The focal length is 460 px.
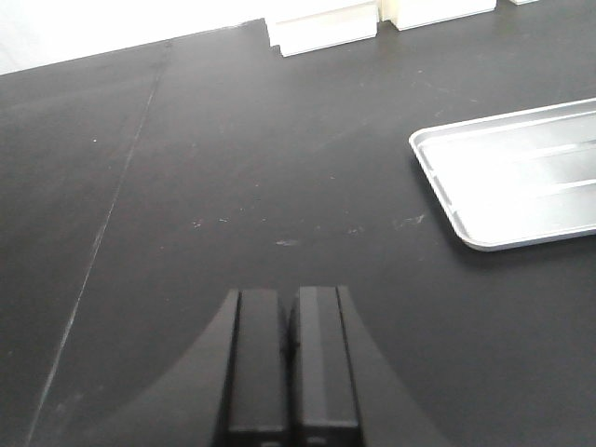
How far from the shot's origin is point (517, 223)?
0.298m

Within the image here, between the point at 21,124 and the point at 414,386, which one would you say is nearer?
the point at 414,386

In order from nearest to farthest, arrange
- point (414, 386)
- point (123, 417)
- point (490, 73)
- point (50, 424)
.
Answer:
point (123, 417) < point (414, 386) < point (50, 424) < point (490, 73)

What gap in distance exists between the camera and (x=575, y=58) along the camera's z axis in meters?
0.464

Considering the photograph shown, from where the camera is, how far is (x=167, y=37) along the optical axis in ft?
2.615

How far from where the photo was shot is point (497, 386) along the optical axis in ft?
0.723

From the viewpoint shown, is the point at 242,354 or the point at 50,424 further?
the point at 50,424

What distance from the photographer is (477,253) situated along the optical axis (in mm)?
287

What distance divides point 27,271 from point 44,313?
0.058 meters

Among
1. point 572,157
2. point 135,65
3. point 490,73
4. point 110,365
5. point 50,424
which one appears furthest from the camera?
point 135,65

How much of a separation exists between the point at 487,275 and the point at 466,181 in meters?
0.090

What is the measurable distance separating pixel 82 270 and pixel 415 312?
244 mm

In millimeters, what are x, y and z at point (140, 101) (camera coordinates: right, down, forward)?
(-197, -134, 601)

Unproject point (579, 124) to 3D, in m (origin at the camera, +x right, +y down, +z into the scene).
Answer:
(0.229, -0.063, 0.366)

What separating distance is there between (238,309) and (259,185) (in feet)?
0.958

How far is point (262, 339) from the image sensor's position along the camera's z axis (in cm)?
9.4

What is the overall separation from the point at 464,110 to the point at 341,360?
38.6 cm

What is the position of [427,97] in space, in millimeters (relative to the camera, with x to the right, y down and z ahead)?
(136, -105, 456)

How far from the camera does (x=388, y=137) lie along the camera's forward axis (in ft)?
1.348

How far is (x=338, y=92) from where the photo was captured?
50.4cm

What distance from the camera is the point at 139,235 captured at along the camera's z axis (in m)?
0.368

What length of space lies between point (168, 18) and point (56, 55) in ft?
0.684

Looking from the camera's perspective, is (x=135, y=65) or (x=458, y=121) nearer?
(x=458, y=121)
